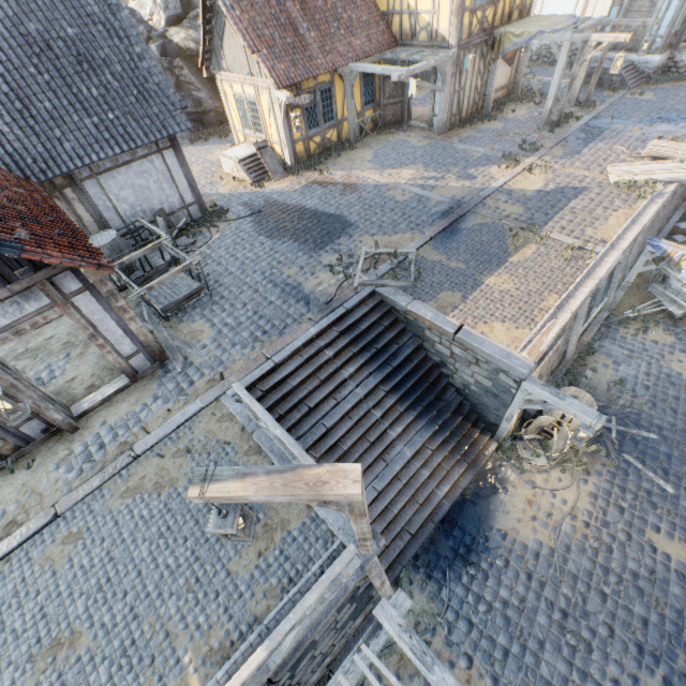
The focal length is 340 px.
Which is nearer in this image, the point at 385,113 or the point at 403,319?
the point at 403,319

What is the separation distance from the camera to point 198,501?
304 centimetres

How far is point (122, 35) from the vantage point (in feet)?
30.0

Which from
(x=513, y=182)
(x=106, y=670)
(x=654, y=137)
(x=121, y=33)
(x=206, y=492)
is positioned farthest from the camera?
(x=654, y=137)

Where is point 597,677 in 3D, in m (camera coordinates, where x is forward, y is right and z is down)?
(6.31, 4.69, 6.16)

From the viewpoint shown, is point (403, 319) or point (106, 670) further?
point (403, 319)

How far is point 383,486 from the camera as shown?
25.7 feet

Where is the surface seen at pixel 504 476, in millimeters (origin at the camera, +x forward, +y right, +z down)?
(8766, 4123, 3410)

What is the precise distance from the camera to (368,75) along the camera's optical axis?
14.6 m

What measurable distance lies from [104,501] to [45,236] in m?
4.51

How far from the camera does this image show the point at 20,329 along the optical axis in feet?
18.9

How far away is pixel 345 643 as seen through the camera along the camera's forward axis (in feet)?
21.5

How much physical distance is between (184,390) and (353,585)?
5017 mm

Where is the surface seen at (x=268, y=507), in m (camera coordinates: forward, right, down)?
(5.70, -1.24, 2.73)

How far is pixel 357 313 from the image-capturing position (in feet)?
28.6

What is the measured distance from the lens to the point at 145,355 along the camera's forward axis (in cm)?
758

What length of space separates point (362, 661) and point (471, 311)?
676 cm

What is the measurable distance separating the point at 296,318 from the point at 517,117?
15227 millimetres

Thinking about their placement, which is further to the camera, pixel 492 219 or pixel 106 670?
pixel 492 219

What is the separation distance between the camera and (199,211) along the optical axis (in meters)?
12.2

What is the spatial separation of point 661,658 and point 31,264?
1288 cm

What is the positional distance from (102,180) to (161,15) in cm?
1260

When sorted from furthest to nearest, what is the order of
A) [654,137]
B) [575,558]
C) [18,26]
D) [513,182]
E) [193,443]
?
[654,137], [513,182], [18,26], [575,558], [193,443]
